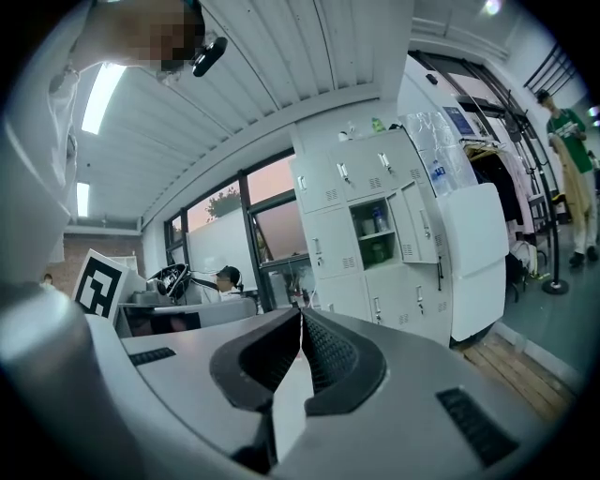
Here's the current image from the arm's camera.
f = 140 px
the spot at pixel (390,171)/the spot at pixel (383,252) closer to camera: The spot at pixel (390,171)
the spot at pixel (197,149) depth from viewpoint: 1.56 m
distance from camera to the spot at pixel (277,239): 1.88 m
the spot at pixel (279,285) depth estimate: 1.96 m
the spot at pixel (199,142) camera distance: 1.47 m
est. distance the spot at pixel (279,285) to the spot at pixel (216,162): 2.01 m
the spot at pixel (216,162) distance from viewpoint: 1.72 m
